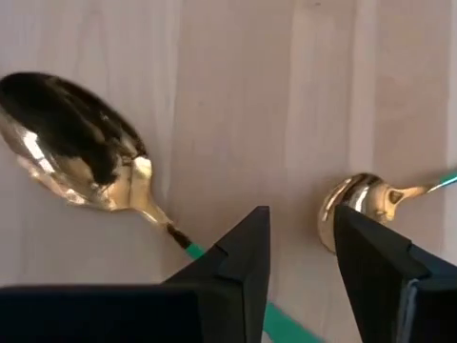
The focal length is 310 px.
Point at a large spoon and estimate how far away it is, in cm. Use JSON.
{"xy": [72, 143], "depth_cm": 10.3}
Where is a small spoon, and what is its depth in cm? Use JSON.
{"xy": [367, 206], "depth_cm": 14.2}
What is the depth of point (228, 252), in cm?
7.0
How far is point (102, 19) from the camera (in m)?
0.118
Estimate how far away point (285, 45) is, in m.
0.142
